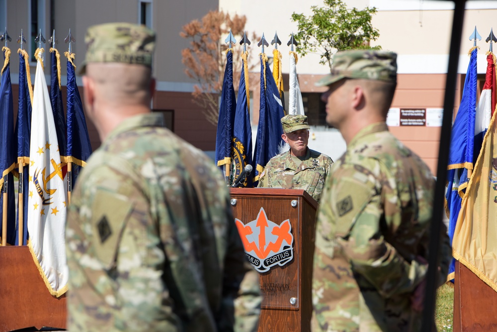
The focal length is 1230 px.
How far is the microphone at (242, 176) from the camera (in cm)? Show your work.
Edges: (251, 165), (235, 187)
Physical size parallel to the image plane ≈ 20.4 cm
Apparent size = √((251 - 235)² + (187 - 165)²) = 27 px
Distance = focal length × physical size / apparent size = 1230 × 20.4 / 27 = 929.3 cm
